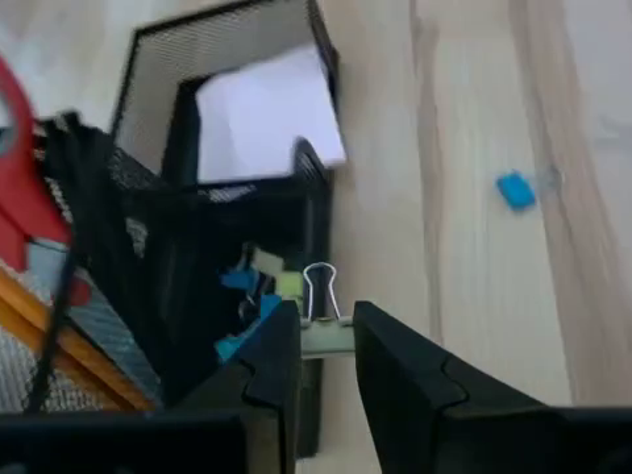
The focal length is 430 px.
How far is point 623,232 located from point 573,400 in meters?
0.069

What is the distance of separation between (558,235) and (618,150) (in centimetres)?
4.5

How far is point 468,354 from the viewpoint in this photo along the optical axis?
175 mm

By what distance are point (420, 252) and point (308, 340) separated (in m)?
0.107

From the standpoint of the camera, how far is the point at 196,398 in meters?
0.059

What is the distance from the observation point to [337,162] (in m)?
0.219

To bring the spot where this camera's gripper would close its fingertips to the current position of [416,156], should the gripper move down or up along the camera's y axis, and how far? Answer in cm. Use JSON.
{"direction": "up", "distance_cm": 6.0}

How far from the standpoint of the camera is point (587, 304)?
6.69 inches

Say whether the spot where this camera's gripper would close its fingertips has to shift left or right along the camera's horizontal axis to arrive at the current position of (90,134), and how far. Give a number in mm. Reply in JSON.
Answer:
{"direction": "left", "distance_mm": 83}

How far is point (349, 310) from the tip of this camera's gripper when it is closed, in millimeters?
87

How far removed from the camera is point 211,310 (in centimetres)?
20.5

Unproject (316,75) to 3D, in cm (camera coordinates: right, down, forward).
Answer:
(0.0, -8.7, 23.2)

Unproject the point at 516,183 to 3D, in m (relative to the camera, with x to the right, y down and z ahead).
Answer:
(0.087, -0.023, 0.192)

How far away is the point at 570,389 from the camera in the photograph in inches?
6.37

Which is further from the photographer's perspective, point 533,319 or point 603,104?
point 603,104

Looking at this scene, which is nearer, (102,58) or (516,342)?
(516,342)

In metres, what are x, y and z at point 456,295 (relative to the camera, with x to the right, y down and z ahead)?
(0.059, 0.025, 0.185)

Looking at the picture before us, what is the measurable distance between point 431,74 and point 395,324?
0.580 feet

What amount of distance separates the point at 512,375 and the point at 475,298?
3.2 cm

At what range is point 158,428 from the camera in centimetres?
3.4

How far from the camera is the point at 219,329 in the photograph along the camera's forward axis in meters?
0.201

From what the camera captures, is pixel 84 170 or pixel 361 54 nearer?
pixel 84 170

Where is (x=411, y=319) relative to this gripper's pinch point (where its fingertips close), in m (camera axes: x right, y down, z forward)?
(0.039, 0.015, 0.076)

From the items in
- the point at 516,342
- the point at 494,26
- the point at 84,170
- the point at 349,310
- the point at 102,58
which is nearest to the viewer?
the point at 84,170

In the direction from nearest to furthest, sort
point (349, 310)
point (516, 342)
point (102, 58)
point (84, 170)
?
point (84, 170) → point (516, 342) → point (349, 310) → point (102, 58)

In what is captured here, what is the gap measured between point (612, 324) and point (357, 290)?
0.320ft

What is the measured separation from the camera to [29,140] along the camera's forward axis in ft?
0.442
